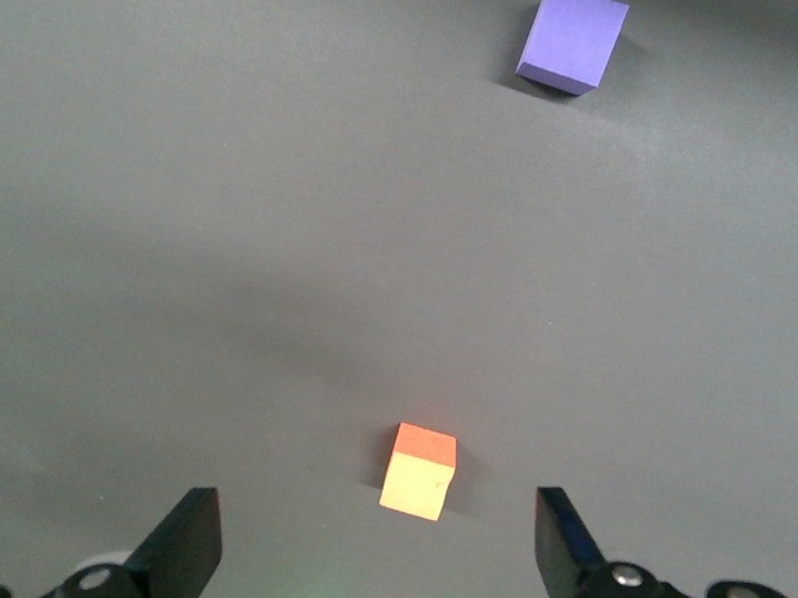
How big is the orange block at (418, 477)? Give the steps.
Real size ≈ 8.3 cm
Edge pixels: (409, 514), (431, 432)
Apparent size = √((431 − 409)² + (514 − 432)²) = 85 px
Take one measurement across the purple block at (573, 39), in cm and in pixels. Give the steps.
Real size ≈ 6.4 cm
Edge pixels: (532, 25), (611, 53)
Apparent size = √((611 − 532)² + (53 − 25)²) = 84 px
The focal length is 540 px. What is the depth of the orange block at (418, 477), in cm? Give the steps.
Distance = focal length × real size ÷ apparent size = 540 × 8.3 ÷ 85 = 52.7 cm
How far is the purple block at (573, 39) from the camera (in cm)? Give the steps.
Distance = focal length × real size ÷ apparent size = 540 × 6.4 ÷ 84 = 41.1 cm
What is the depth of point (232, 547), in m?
0.62
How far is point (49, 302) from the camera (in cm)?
56.5
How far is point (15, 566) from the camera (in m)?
0.66
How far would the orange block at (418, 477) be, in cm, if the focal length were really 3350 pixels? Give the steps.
Distance = focal length × real size ÷ apparent size = 3350 × 8.3 ÷ 85 = 327.1 cm
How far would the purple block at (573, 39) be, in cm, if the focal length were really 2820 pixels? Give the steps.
Distance = focal length × real size ÷ apparent size = 2820 × 6.4 ÷ 84 = 214.9 cm
